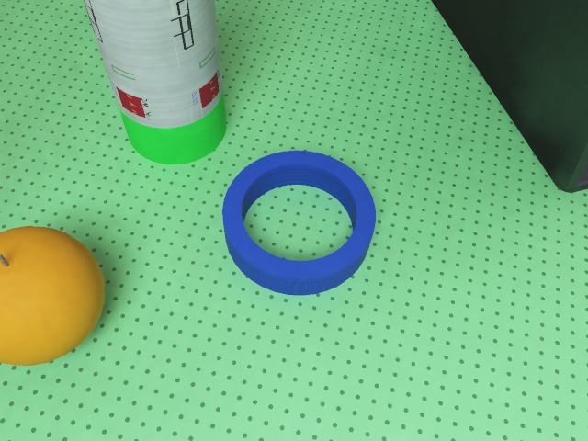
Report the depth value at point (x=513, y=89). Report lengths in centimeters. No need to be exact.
42
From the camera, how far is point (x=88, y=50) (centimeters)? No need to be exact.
47
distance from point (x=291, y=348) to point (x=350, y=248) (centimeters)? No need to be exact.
7
